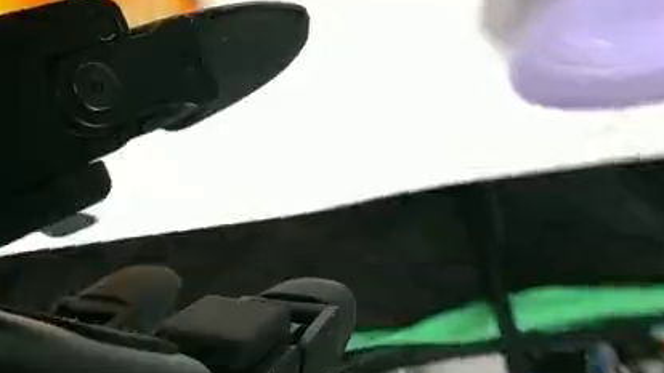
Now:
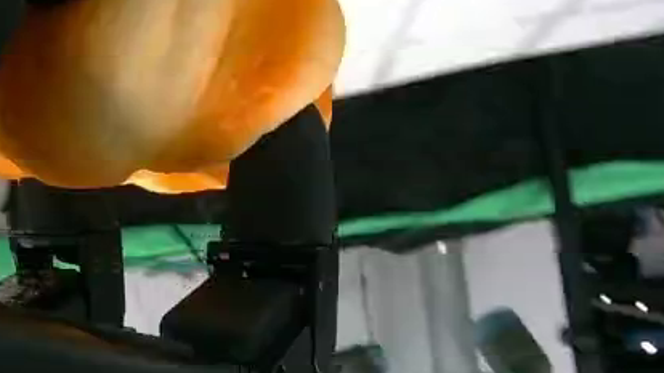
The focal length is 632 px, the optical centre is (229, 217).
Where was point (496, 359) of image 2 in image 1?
out of view
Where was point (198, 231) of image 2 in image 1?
hidden
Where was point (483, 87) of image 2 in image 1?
[431, 219]
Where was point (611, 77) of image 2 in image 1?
[538, 214]
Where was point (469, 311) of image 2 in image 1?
out of view
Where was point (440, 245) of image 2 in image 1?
out of view
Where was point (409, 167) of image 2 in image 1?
[368, 288]
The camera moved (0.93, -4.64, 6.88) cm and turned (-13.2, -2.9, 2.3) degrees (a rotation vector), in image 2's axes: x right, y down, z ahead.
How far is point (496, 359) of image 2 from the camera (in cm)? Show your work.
In image 1: out of view, so can't triangulate
Estimated depth ≈ 132.2 cm
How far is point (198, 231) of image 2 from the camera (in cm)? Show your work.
In image 1: hidden, so can't triangulate
Estimated depth ≈ 79.0 cm
